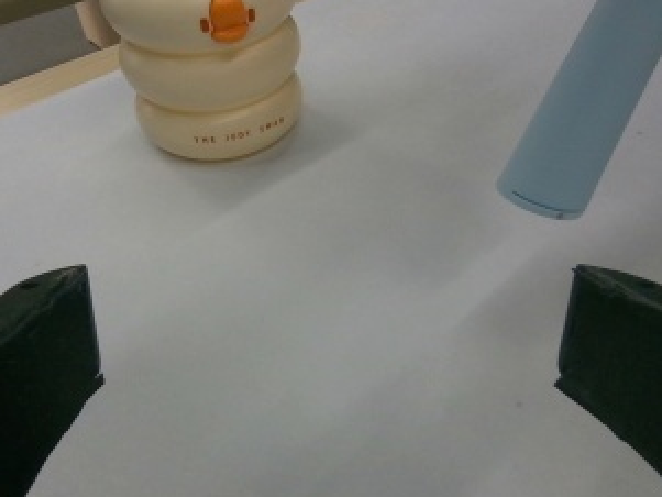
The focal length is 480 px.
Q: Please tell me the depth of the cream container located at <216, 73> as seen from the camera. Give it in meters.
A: 0.237 meters
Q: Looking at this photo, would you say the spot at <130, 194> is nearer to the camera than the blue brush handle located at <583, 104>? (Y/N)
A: N
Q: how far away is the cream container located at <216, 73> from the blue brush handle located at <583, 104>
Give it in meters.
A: 0.164 meters
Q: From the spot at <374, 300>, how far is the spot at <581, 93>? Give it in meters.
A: 0.111 meters
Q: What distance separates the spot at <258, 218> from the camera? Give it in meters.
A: 0.251 meters
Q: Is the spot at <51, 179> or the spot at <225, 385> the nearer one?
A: the spot at <225, 385>
